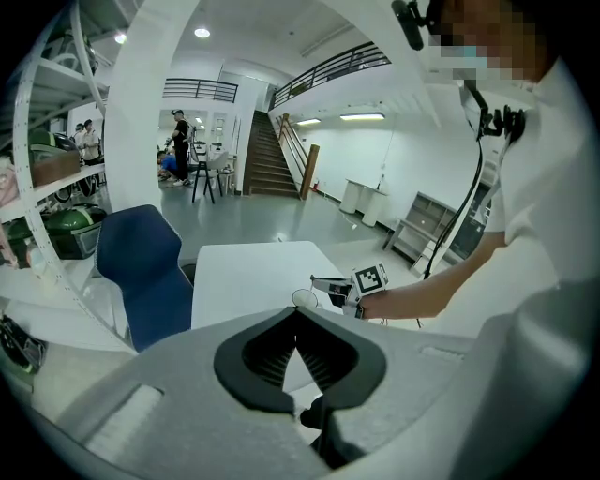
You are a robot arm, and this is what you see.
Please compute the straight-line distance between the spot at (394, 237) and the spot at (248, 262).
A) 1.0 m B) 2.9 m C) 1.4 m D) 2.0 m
B) 2.9 m

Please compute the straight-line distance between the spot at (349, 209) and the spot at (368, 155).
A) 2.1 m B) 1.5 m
B) 1.5 m

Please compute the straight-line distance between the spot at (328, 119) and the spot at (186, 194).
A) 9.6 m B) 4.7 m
B) 4.7 m

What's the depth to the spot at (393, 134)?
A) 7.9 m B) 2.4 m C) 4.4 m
B) 2.4 m

